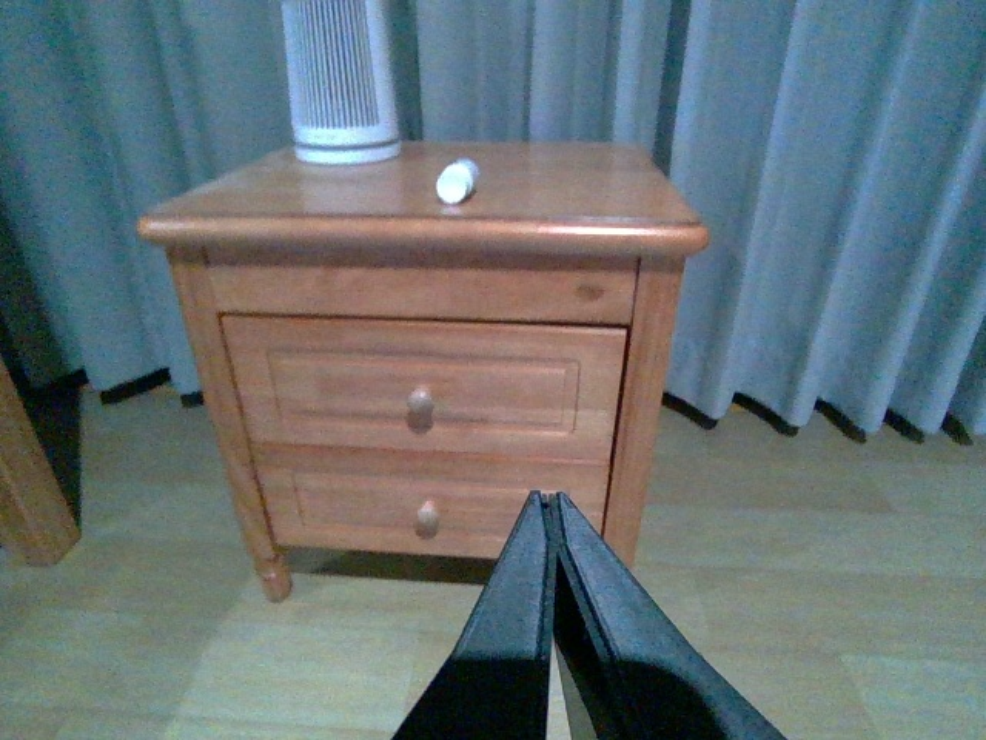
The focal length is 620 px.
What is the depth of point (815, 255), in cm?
94.2
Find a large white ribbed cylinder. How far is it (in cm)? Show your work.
Position in the image: (341, 77)
Opposite edges: (288, 85), (392, 74)
Size in the image = √((392 - 288)² + (85 - 74)²) = 105 px
Real size ≈ 11.9 cm
Depth = focal length × real size / size in the image = 620 × 11.9 / 105 = 70.3 cm
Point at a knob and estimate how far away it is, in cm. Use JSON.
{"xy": [425, 528], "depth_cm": 66.3}
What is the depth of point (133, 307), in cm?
112.8
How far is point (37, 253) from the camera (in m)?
1.030
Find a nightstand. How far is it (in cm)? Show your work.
Position in the image: (416, 361)
Opposite edges: (201, 383), (670, 334)
Size in the image = √((670 - 201)² + (383 - 334)²) = 472 px
Real size ≈ 44.4 cm
Depth = focal length × real size / size in the image = 620 × 44.4 / 472 = 58.3 cm
